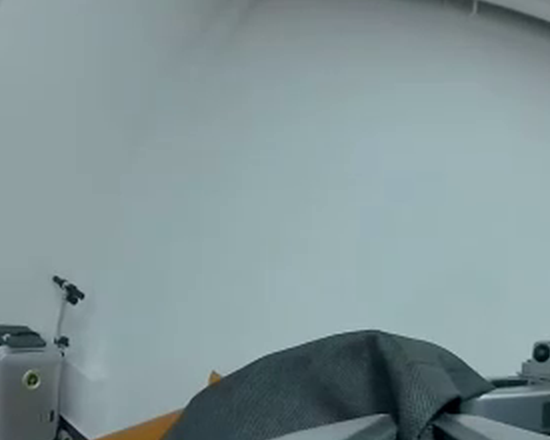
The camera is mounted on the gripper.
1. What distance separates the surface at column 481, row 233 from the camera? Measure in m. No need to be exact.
I'd estimate 0.92 meters.
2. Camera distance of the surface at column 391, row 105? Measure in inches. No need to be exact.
I'd say 49 inches.
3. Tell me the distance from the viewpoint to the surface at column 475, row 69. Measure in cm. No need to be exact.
Looks like 114 centimeters.
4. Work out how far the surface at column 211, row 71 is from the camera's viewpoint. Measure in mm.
I'd estimate 1705 millimeters.
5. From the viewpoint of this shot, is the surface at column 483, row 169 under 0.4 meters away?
no
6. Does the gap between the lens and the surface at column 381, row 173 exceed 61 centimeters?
yes
